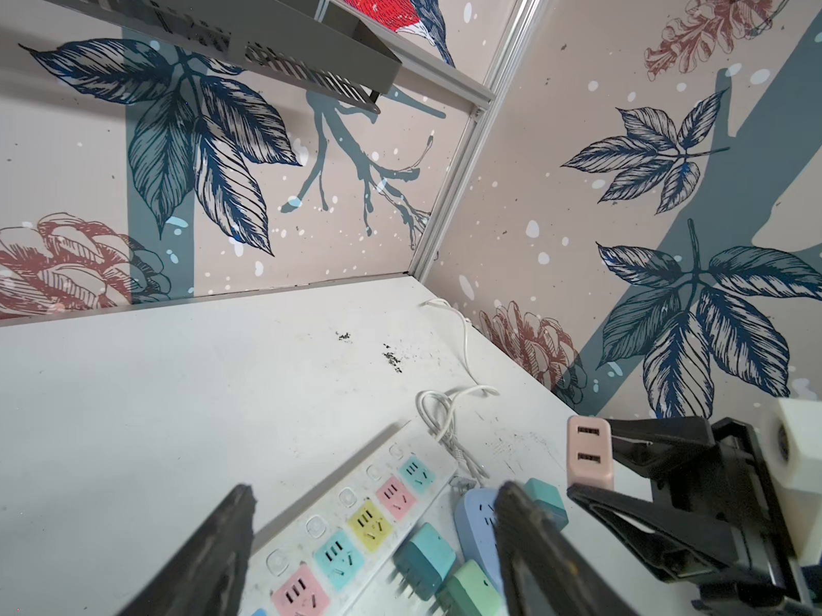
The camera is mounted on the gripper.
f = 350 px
If I flick the pink plug @ column 589, row 430 sideways toward whichever left-or-right border of the image is farthest, does it go right or left? -> left
If a pointer landed on the pink plug @ column 589, row 430 when it was meant for the teal plug @ column 424, row 559, which direction would correct it, left or right? -> left
After giving the photo a quarter turn to the left, is the gripper below or above the white power strip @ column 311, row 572? -> above
